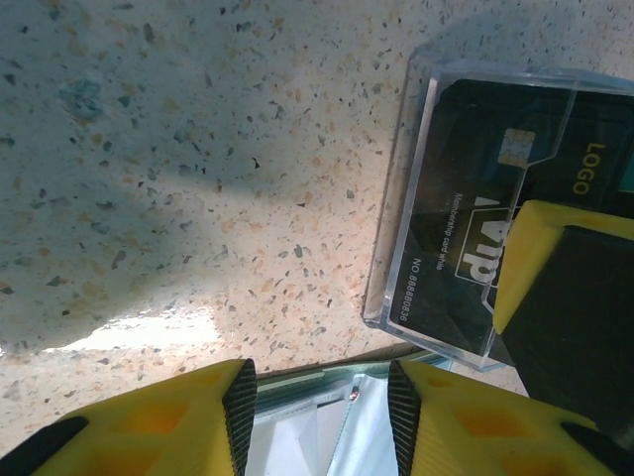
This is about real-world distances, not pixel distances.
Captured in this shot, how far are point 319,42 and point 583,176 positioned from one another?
0.285ft

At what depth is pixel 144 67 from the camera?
8.3 cm

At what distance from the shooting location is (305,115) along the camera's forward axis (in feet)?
0.364

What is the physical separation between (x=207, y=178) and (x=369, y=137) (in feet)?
0.187

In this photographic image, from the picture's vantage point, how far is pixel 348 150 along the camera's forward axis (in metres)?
0.125

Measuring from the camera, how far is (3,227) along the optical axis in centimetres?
7.8

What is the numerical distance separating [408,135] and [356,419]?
126 mm

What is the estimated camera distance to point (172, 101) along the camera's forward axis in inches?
3.49

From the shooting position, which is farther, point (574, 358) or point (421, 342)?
point (421, 342)

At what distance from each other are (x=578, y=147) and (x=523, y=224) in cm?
2.9

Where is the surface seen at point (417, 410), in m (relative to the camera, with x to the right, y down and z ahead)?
(0.018, 0.031, 0.069)

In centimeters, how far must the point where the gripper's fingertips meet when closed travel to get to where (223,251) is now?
4.5

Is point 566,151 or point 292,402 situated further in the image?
point 292,402

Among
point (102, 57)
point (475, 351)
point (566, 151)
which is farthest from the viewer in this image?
point (475, 351)

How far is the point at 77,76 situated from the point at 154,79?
0.015 m

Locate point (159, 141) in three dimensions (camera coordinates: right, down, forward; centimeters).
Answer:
(-3.7, -2.3, 9.0)

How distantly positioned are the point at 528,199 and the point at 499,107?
0.030 m

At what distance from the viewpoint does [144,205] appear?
0.093 meters

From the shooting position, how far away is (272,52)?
0.099 meters

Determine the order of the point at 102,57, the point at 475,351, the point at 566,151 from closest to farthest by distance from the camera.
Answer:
the point at 102,57, the point at 566,151, the point at 475,351

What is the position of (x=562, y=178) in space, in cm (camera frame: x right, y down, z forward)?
(7.5, -1.8, 11.6)

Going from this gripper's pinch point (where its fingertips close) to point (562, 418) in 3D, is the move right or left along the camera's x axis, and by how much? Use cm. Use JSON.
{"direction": "right", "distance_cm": 3.9}

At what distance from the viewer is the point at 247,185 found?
0.355 feet

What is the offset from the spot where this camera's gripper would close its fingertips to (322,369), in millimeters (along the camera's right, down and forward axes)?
(1, 19, 64)

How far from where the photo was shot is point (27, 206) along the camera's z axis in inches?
3.12

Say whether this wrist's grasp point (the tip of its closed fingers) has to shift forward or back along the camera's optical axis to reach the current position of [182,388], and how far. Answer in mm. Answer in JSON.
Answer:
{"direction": "back", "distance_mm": 20}

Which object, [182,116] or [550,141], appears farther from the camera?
[550,141]
